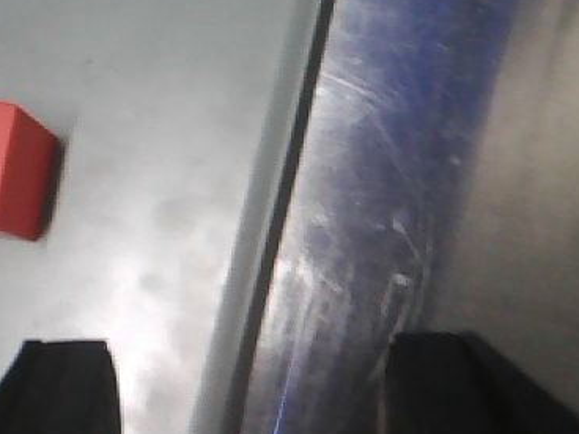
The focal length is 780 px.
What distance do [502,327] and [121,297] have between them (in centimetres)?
11.5

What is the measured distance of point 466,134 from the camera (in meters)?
0.245

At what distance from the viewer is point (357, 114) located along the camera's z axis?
0.813ft

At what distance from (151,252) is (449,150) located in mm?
98

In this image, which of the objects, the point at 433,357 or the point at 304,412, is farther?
the point at 304,412

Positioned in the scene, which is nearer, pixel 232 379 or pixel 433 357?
pixel 433 357

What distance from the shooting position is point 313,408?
0.235 metres

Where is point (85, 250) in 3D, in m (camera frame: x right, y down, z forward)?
(-0.065, 0.011, 0.245)

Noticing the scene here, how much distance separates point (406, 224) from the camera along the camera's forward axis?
9.52 inches

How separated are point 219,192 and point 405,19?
0.082m

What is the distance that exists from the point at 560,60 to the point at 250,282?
11.9 centimetres

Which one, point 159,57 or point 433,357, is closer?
point 433,357

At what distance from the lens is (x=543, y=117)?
0.804 ft

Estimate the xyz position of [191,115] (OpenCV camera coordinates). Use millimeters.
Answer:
(-32, -33, 249)

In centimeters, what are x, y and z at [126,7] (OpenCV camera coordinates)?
(-5.5, -7.1, 25.5)

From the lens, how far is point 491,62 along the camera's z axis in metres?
0.249

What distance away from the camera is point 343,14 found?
0.830ft

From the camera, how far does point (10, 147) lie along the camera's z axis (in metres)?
0.215

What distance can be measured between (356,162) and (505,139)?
1.82 inches

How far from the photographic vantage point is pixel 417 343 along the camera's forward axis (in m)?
0.110
